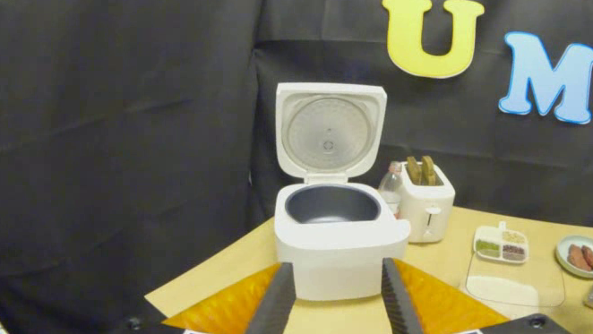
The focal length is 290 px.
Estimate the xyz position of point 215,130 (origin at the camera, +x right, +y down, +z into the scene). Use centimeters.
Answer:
(-31.7, -15.4, 106.6)

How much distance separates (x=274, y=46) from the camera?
111.2cm

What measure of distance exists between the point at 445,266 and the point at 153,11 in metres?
1.17

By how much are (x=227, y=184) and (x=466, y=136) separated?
967 mm

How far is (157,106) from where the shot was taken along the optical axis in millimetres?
819

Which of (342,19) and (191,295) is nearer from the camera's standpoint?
(191,295)

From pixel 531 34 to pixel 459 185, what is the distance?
701 mm

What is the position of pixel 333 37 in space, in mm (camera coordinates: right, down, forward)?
(131, -567, 987)

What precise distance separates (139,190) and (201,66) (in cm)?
52.6

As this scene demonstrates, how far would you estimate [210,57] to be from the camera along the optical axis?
941 mm

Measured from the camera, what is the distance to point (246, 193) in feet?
4.31

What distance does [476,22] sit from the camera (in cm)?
70.9

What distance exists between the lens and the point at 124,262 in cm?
79.8

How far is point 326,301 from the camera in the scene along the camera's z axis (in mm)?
544

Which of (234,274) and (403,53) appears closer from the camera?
(234,274)

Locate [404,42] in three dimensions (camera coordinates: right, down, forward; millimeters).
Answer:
(372, -497, 862)

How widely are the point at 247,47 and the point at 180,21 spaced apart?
36.1cm

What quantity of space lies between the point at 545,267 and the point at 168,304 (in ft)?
3.06

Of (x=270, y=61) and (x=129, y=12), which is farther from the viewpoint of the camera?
(x=270, y=61)

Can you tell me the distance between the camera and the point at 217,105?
1.04m

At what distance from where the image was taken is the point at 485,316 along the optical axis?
2.96 inches
